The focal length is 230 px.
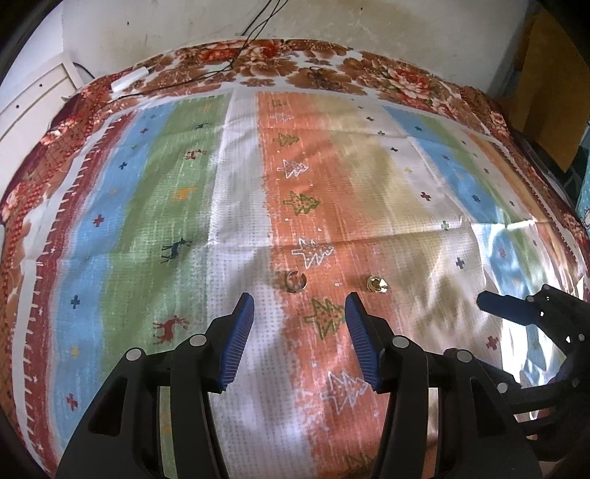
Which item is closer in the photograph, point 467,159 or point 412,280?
point 412,280

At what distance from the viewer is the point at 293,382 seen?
0.156 metres

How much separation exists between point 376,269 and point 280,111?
0.335 meters

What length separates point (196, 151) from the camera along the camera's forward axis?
292mm

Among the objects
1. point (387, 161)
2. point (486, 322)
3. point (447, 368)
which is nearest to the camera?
point (447, 368)

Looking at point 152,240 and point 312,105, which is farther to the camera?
point 312,105

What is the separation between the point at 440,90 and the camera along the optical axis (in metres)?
0.608

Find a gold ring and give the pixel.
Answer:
[376,285]

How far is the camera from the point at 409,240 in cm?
24.7

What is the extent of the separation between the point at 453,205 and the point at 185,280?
1.230 ft

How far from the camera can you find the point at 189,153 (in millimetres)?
289

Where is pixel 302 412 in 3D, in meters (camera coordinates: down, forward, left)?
(0.133, 0.142, -0.003)

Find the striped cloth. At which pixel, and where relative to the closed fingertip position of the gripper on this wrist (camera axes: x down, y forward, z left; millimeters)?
(236,206), offset (-76, 115, 70)

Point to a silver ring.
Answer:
[294, 281]

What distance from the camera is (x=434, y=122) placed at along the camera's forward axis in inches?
19.83

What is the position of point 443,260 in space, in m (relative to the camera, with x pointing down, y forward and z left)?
(0.021, 0.237, -0.178)

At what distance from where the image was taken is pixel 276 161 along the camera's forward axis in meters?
0.297

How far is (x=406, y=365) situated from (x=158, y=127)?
480 mm

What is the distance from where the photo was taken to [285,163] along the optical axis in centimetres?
29.8

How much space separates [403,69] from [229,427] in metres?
1.034
